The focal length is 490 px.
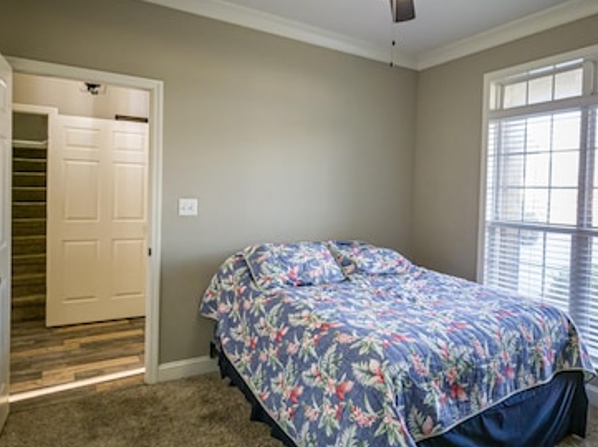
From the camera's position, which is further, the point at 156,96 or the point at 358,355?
the point at 156,96

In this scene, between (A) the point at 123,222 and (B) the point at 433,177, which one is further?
(A) the point at 123,222

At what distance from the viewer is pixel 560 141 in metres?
3.22

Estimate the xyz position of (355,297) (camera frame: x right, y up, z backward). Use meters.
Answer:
(0.34, -0.44, -2.87)

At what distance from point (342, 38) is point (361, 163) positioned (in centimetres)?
102

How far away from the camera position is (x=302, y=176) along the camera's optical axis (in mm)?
4139

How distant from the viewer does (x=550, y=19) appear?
3.24 metres

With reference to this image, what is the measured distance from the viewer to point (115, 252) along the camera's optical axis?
5507 millimetres

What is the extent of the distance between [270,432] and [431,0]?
9.55 ft

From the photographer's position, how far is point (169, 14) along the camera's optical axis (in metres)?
3.66

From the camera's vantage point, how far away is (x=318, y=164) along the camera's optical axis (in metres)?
4.20

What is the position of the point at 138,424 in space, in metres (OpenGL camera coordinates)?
(-0.90, -1.18, -3.01)

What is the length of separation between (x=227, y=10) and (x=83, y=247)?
2886mm

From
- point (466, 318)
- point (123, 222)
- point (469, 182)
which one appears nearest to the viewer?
point (466, 318)

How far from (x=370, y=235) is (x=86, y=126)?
10.0 ft

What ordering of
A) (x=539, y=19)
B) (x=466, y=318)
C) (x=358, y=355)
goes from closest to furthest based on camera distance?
(x=358, y=355) < (x=466, y=318) < (x=539, y=19)

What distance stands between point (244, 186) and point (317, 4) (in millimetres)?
1394

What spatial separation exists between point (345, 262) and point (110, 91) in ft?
11.6

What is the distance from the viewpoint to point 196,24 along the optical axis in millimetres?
3740

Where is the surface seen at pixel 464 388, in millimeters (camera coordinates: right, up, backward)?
(728, -725, -2028)

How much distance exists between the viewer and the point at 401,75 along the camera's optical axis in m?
4.54

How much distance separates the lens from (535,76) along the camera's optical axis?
3451 millimetres

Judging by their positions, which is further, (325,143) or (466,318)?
(325,143)
